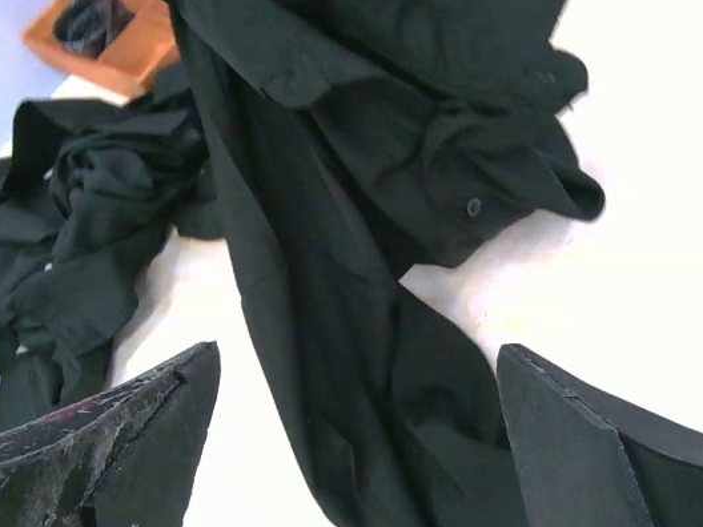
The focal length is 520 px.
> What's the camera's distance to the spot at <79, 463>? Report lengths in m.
I'd say 0.077 metres.
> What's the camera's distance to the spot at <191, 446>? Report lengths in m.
I'd say 0.126 metres.
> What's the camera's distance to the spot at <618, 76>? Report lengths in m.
I'd say 0.470 metres.
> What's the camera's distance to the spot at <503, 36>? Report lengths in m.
I'd say 0.247 metres.
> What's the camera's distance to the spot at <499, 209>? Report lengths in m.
I'd say 0.334 metres.
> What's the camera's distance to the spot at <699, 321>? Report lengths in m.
I'd say 0.357 metres.
